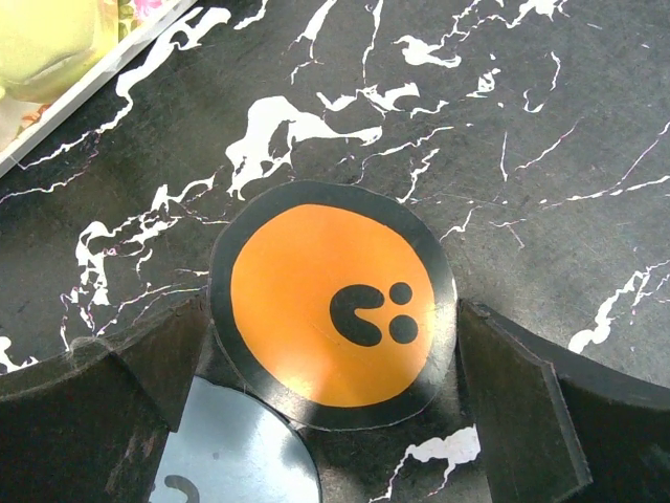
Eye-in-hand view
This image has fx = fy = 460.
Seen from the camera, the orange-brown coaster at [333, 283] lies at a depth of 6 in.
